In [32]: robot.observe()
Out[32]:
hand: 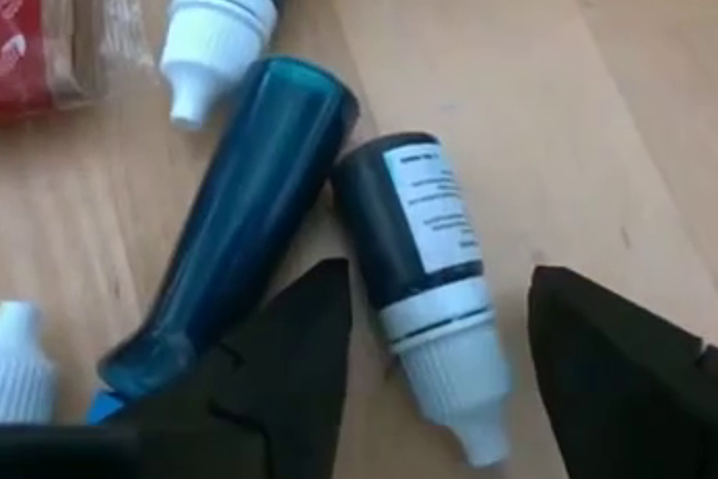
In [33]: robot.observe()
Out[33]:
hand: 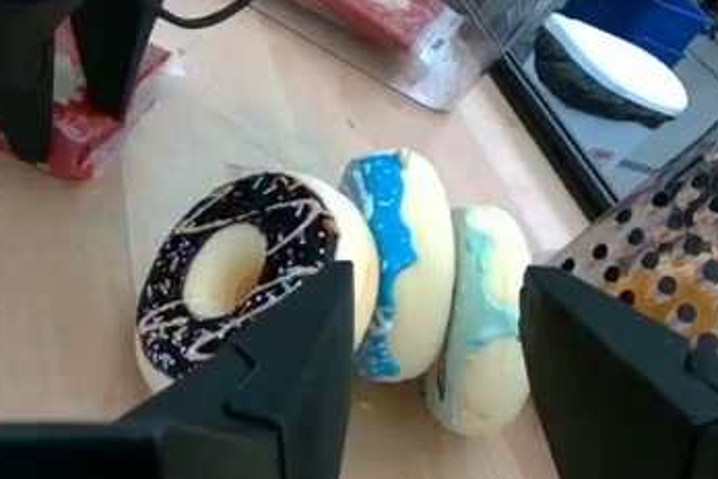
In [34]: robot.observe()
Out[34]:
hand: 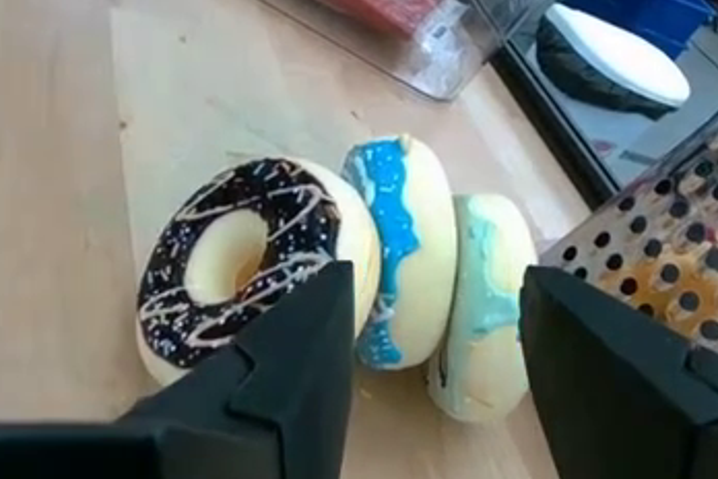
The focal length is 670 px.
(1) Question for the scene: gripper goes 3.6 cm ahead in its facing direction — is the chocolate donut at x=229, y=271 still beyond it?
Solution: Yes.
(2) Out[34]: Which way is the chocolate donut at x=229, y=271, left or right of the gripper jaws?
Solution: Left.
